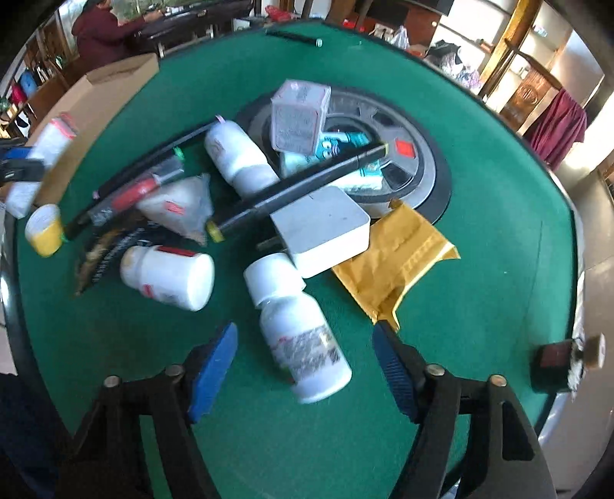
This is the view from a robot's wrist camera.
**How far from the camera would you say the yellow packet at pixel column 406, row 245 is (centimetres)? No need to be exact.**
Roughly 14 cm from the viewpoint.

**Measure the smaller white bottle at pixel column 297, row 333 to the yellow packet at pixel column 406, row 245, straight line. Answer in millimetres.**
My estimate is 87 mm.

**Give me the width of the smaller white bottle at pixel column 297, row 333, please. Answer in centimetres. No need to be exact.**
Close to 3 cm.

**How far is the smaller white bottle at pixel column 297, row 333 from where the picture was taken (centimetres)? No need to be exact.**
Somewhere near 11 cm.

